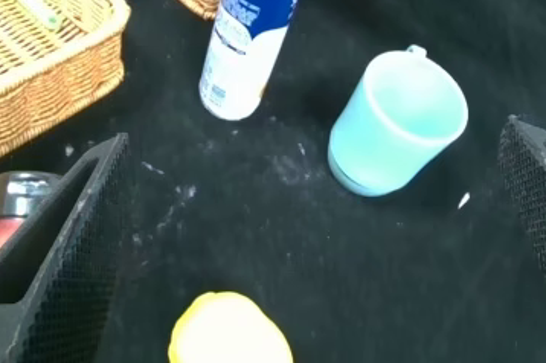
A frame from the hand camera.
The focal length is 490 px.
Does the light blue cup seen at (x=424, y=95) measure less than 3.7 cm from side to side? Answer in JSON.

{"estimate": false}

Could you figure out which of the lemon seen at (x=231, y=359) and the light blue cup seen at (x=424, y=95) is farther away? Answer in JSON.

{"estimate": "light blue cup"}

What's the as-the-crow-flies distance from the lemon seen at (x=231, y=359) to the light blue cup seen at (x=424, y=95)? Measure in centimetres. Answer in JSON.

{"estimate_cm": 23.0}

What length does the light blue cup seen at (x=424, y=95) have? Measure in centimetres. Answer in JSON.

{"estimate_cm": 11.3}

